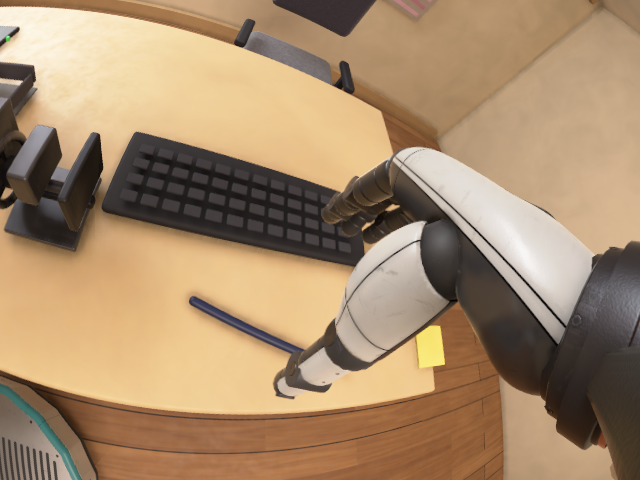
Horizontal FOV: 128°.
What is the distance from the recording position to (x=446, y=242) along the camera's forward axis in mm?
95

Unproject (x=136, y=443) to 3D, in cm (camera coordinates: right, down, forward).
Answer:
(-64.2, 71.2, 67.7)

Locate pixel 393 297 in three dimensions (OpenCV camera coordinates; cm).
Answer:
(2.7, 2.1, 10.3)

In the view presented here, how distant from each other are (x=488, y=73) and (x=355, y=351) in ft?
10.37

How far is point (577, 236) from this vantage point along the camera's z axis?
1552mm

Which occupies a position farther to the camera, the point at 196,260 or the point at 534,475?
the point at 534,475

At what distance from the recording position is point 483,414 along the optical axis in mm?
1605

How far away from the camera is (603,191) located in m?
1.38

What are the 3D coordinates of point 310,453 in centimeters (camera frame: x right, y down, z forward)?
(-4.0, 90.2, 97.8)

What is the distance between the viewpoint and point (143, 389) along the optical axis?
0.27 meters

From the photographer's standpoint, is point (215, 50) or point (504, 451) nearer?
point (215, 50)

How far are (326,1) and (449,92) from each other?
1979mm

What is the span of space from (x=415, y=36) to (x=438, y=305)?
2.68 metres

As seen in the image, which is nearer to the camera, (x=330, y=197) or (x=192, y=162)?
(x=192, y=162)

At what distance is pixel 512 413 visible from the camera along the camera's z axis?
1646 mm

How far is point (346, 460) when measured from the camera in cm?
103.1

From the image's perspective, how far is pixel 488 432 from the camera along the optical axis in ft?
5.11

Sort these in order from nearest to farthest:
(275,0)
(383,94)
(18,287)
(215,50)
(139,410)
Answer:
1. (18,287)
2. (215,50)
3. (139,410)
4. (275,0)
5. (383,94)

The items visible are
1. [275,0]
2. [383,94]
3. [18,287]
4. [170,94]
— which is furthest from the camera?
[383,94]

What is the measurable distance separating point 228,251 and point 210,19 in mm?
2348

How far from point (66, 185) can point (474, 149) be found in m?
3.15

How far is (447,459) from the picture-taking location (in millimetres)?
1285

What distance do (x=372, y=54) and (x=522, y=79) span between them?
159.1cm
